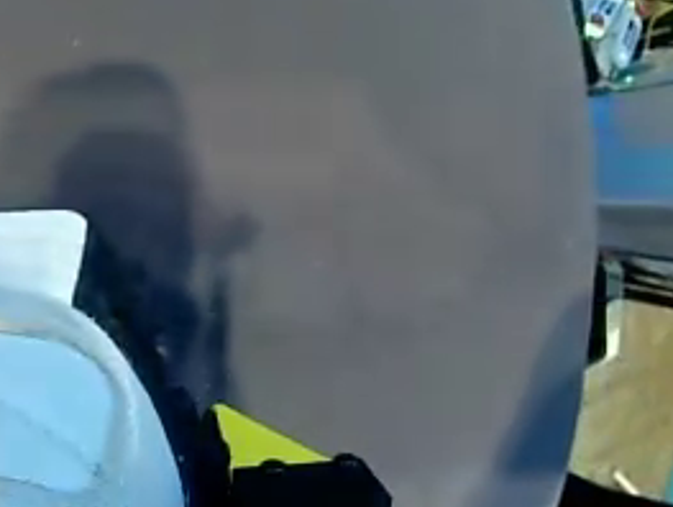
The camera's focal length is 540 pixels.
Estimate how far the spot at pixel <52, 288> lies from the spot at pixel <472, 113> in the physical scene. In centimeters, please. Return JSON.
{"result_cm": 30.2}
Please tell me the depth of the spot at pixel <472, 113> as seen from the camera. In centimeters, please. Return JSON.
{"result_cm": 34.1}
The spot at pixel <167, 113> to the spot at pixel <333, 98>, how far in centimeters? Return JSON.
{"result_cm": 9.5}
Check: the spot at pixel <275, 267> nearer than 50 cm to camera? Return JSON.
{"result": true}
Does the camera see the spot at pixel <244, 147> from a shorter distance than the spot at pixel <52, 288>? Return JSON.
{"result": false}
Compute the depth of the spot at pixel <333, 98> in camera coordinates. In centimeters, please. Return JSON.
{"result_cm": 30.1}
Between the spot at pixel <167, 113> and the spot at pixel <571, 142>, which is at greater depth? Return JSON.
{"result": "spot at pixel <571, 142>"}
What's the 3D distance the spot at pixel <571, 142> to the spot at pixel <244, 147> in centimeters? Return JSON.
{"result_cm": 25.4}
